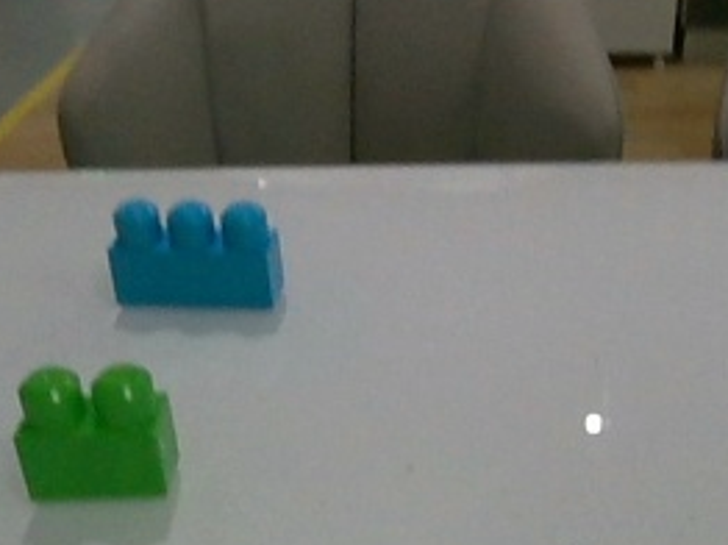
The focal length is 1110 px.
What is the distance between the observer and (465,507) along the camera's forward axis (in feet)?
1.65

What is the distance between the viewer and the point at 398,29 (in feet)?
3.37

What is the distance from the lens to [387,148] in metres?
1.06

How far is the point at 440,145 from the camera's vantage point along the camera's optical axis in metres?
1.03

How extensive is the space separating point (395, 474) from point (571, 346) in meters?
0.15

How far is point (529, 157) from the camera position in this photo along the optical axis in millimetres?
945

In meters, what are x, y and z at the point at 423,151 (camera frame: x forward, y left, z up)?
(1.042, -0.057, 0.112)

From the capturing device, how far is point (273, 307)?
0.67m

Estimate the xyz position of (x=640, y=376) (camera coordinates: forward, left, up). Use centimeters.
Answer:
(59.1, -15.0, -5.7)

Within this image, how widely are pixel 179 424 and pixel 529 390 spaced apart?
0.599ft

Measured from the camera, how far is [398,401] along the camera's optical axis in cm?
57.9

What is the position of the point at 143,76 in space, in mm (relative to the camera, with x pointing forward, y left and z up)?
(1018, 196, 174)

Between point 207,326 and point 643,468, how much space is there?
0.888 ft

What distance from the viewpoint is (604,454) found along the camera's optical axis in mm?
532

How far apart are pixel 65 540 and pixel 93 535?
1.2cm

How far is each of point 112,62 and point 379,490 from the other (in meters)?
0.62

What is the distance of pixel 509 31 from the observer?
96.0 cm

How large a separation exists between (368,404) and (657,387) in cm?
15.4
